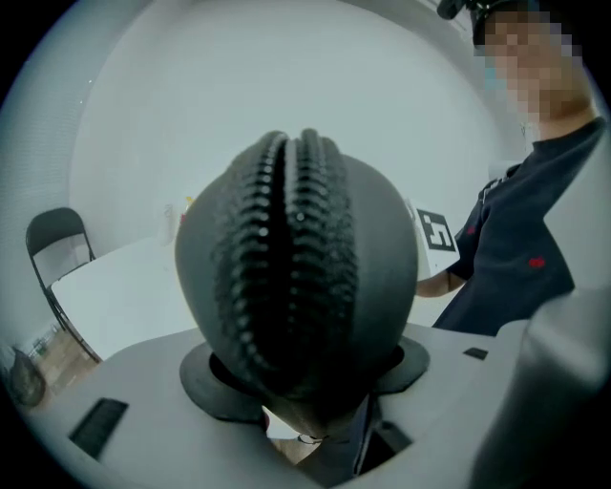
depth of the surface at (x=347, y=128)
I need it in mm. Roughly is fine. 533 millimeters
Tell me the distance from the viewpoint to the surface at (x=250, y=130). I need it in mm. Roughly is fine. 506 millimeters
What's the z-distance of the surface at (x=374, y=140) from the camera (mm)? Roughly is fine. 555 millimeters
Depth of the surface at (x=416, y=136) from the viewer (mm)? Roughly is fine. 549 millimeters
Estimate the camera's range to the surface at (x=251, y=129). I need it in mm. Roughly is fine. 504 millimeters
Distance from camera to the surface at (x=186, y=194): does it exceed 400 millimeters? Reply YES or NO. YES
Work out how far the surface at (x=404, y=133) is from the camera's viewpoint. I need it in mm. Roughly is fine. 545 millimeters
